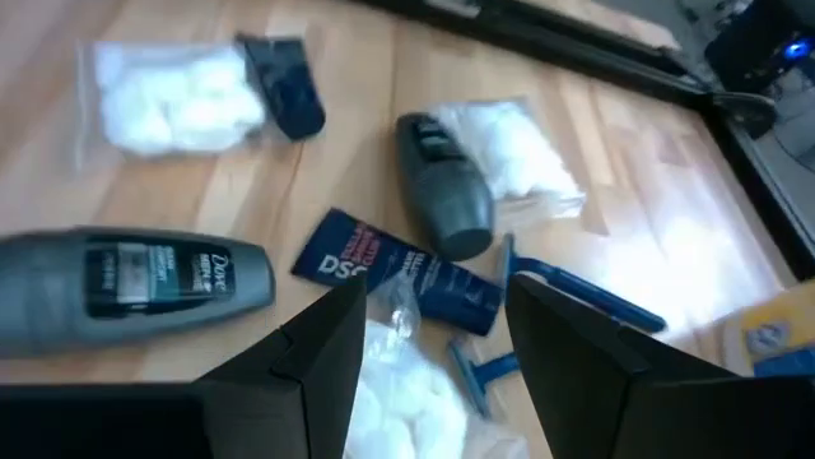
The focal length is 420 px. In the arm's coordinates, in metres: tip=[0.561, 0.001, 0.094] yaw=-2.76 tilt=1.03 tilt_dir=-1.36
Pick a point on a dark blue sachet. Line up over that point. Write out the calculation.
Dark blue sachet: pixel (392, 269)
Where the gripper would land: (381, 381)
Gap right in the picture ≈ 0.004 m
Gap up in the picture ≈ 0.056 m
Picture right, in the arm's axes = (cos(yaw), sin(yaw)) = (cos(-2.76), sin(-2.76)) = (-0.928, -0.372)
Picture up, in the arm's axes = (-sin(yaw), cos(yaw)) = (0.372, -0.928)
Move = gap right × picture right + gap up × picture up = 0.004 × (-0.928, -0.372) + 0.056 × (0.372, -0.928) = (0.017, -0.053) m
Goal = tip + move = (0.561, 0.001) + (0.017, -0.053) = (0.578, -0.052) m
Distance to move = √(0.017² + (-0.053)²) = 0.056 m
Lined up before the move (within 0.02 m)? 0.056 ≥ 0.02, so no
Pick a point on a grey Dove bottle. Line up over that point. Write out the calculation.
Grey Dove bottle: pixel (127, 287)
Where the gripper would land: (381, 381)
Gap right in the picture ≈ -0.098 m
Gap up in the picture ≈ 0.020 m
Picture right, in the arm's axes = (cos(yaw), sin(yaw)) = (cos(-2.76), sin(-2.76)) = (-0.928, -0.372)
Picture up, in the arm's axes = (-sin(yaw), cos(yaw)) = (0.372, -0.928)
Move = gap right × picture right + gap up × picture up = -0.098 × (-0.928, -0.372) + 0.020 × (0.372, -0.928) = (0.098, 0.018) m
Goal = tip + move = (0.561, 0.001) + (0.098, 0.018) = (0.659, 0.019) m
Distance to move = √(0.098² + 0.018²) = 0.100 m
Lined up before the move (within 0.02 m)? 0.100 ≥ 0.02, so no
